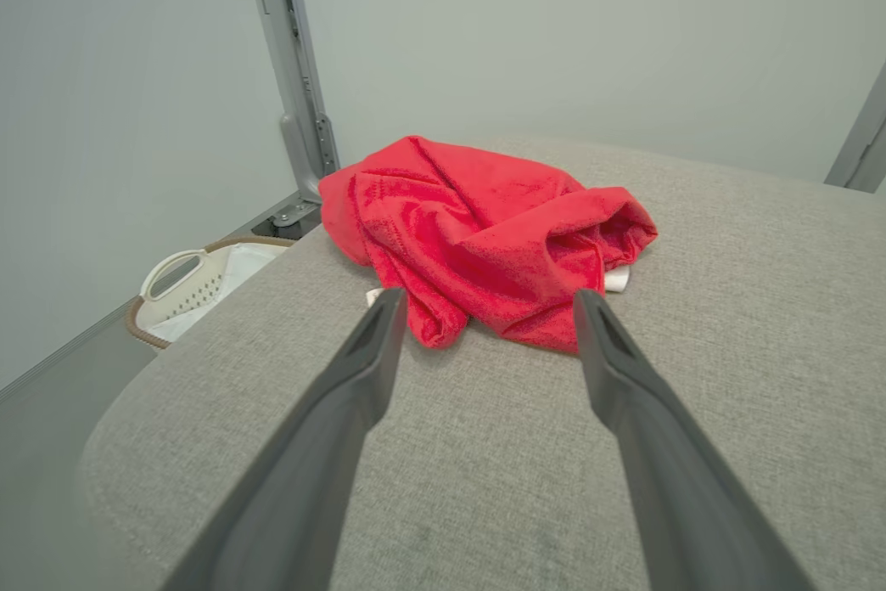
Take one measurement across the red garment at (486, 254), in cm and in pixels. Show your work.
Physical span ≈ 18.5 cm
Opposite edges: (322, 219), (604, 280)
Span in the image = √((604 - 322)² + (280 - 219)²) = 289 px
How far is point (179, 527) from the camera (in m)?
0.170
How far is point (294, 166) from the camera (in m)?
0.930
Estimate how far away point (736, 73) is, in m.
0.605
